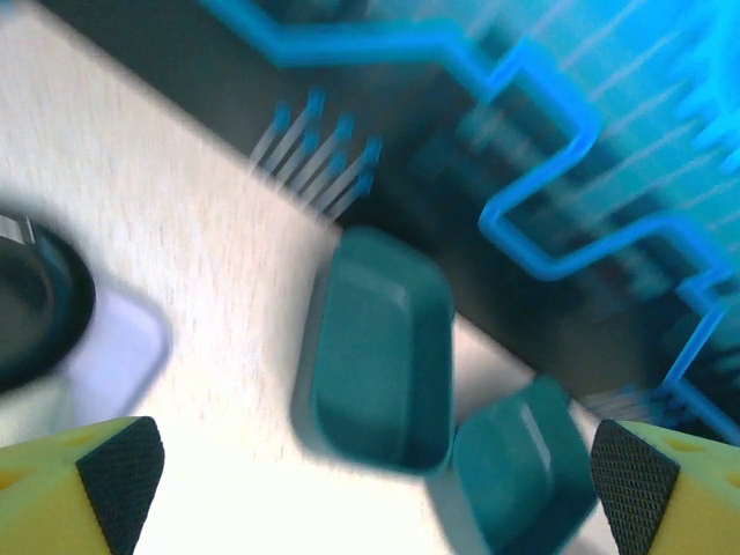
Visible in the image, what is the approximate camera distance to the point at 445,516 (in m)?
0.457

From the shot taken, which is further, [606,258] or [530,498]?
[530,498]

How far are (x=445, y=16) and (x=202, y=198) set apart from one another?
0.289 m

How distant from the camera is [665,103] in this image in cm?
36.7

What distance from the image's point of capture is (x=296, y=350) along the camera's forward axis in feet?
1.505

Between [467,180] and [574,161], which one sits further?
[467,180]

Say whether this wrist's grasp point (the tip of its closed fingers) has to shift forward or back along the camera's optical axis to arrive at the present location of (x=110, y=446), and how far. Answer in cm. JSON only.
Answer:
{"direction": "back", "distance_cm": 1.7}

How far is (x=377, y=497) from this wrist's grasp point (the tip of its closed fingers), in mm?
397

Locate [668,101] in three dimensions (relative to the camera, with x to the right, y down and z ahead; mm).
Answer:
(245, -144, 365)

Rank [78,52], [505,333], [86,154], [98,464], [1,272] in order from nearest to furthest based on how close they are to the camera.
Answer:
[98,464], [1,272], [86,154], [78,52], [505,333]

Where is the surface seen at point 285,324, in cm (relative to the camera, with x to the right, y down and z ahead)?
(-8.7, 4.9, 46.4)

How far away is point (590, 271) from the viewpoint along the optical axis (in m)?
0.512

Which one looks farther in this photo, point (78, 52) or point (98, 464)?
point (78, 52)

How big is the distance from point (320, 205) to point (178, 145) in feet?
0.548

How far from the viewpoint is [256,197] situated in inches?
20.06

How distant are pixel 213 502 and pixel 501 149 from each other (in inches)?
15.79

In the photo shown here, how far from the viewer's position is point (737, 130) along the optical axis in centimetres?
36.9

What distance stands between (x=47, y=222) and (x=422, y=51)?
1.143 feet

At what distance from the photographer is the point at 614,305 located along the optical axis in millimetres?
540

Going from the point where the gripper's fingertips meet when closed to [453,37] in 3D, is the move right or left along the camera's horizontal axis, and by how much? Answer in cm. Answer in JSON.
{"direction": "right", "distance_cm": 6.8}

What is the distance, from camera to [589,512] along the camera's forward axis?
1.722 feet

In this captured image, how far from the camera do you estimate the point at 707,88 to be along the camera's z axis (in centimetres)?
35.3

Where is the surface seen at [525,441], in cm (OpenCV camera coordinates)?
(21.0, 22.2, 60.4)

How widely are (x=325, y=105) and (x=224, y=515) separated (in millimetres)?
377

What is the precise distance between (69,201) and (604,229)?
513 mm

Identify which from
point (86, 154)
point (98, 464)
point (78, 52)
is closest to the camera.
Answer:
point (98, 464)

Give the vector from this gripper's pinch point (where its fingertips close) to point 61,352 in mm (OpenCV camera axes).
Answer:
(-227, 21, 234)
